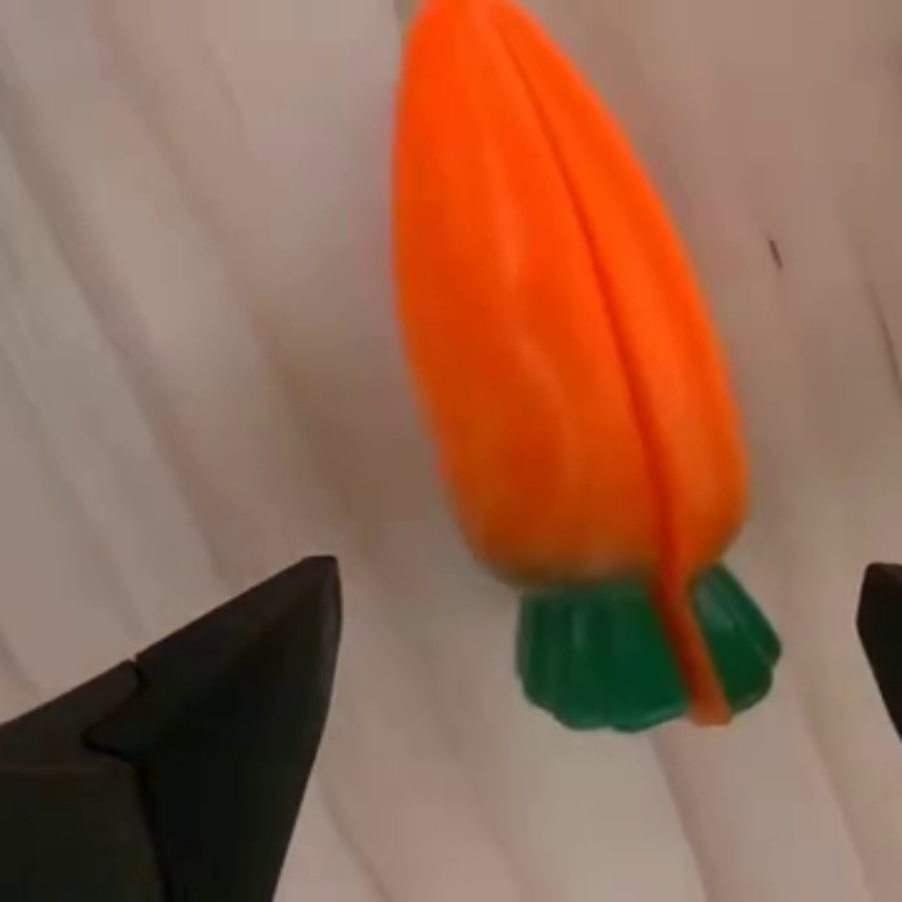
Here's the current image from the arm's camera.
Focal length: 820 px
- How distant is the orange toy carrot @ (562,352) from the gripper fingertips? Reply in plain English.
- roughly 0.036 meters
